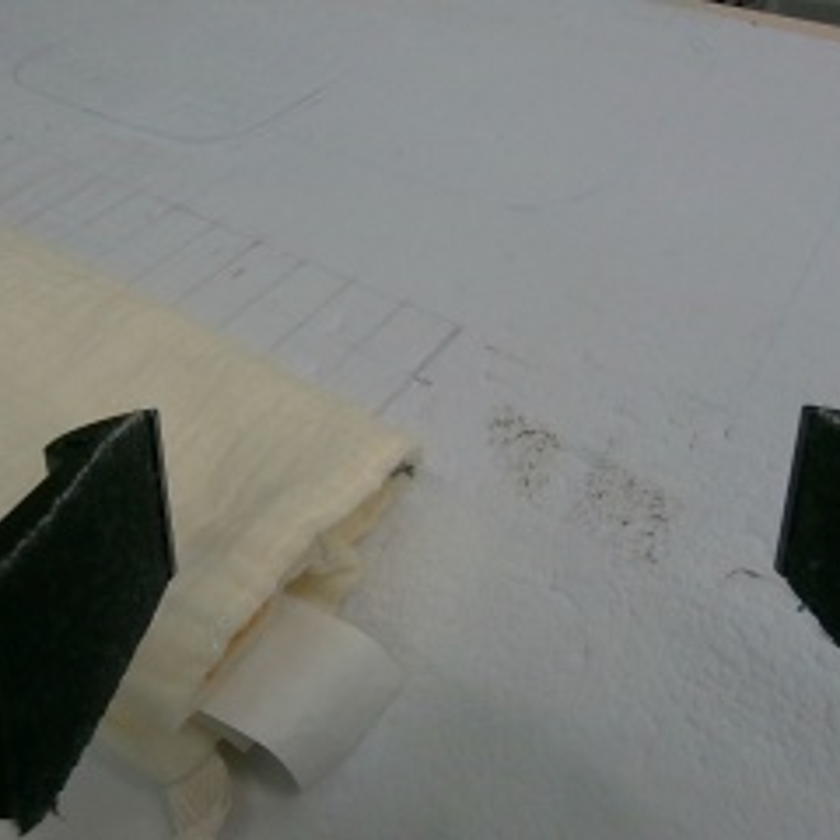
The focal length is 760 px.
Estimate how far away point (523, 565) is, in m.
0.165
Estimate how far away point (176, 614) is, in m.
0.147
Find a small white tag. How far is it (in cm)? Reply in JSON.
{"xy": [299, 698], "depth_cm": 14.6}
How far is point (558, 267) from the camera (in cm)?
23.6
